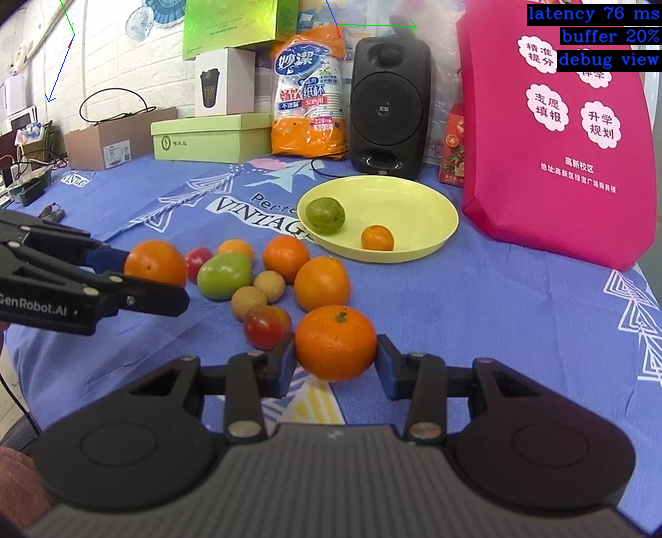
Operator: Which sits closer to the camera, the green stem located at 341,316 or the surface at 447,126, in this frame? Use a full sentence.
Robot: Comparing the green stem located at 341,316 with the surface at 447,126, the nearer to the camera is the green stem located at 341,316.
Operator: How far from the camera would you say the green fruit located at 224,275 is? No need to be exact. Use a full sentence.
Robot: Relative to the camera, the green fruit located at 224,275 sits at a depth of 225 mm.
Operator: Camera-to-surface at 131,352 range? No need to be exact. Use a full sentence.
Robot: From the lens, the surface at 131,352 is about 181 mm away.
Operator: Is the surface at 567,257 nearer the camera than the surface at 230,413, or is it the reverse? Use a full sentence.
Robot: Comparing the surface at 567,257 with the surface at 230,413, the nearer to the camera is the surface at 230,413.
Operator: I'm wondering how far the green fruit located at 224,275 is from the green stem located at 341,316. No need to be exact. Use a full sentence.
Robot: The straight-line distance between the green stem located at 341,316 and the green fruit located at 224,275 is 132 mm.
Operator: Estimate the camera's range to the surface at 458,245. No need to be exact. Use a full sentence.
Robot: In camera coordinates, the surface at 458,245 has a depth of 313 mm.
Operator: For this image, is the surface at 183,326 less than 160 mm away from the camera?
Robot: No
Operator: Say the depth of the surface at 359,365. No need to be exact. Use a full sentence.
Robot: From the lens, the surface at 359,365 is about 121 mm away.
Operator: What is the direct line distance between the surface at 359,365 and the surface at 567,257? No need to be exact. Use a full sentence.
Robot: The distance separating the surface at 359,365 and the surface at 567,257 is roughly 328 mm.
